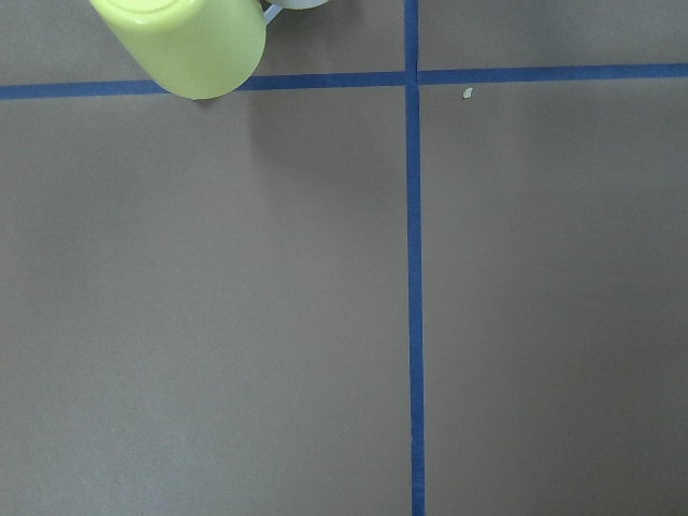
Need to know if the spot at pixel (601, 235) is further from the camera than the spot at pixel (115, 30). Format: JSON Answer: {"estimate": true}
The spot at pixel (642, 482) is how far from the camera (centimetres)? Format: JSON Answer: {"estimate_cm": 37.5}
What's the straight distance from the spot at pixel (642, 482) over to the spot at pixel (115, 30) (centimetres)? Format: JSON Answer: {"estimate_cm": 44.8}
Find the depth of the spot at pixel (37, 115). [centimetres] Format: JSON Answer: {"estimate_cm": 36.2}
